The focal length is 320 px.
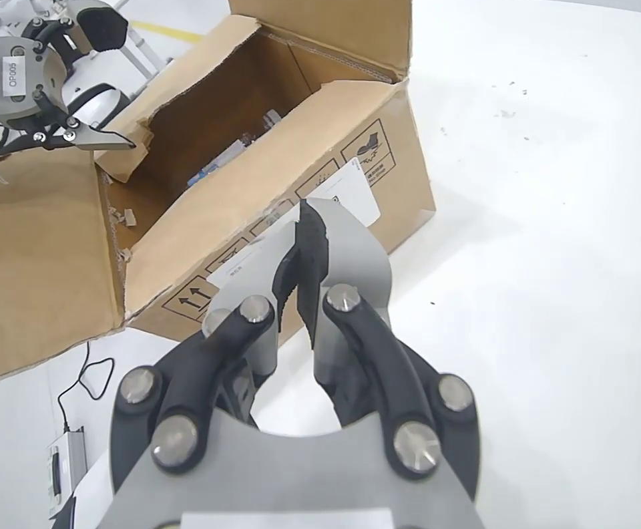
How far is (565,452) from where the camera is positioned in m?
0.217

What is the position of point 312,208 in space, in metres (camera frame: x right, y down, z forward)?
(-0.004, -0.019, 0.111)

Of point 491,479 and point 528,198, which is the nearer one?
point 491,479

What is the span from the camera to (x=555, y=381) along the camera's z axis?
23.3 cm

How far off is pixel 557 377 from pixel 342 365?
8.69 inches

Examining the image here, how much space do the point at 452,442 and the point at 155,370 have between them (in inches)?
2.59

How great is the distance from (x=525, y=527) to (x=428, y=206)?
237 mm

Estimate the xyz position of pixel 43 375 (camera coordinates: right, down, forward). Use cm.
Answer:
(-123.0, 49.6, 136.1)

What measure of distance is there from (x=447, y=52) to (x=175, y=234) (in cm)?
40.7

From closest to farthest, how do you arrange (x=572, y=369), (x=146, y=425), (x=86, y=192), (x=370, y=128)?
(x=146, y=425)
(x=370, y=128)
(x=572, y=369)
(x=86, y=192)

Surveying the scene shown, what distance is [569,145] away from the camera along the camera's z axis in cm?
28.6

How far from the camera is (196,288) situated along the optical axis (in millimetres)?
216

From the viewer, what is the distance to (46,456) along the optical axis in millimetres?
1174

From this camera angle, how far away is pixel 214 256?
0.672ft

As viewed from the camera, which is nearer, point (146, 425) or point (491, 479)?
point (146, 425)

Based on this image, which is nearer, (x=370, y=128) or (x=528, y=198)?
(x=370, y=128)

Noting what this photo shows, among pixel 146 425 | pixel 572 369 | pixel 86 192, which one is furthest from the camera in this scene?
pixel 86 192

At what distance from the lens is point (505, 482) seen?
22.4cm

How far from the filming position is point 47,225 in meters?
0.231

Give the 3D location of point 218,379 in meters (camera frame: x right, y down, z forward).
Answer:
(-0.023, 0.025, 0.072)

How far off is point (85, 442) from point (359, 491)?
4.921 ft

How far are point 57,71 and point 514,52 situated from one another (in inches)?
19.10

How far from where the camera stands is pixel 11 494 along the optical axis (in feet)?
3.854
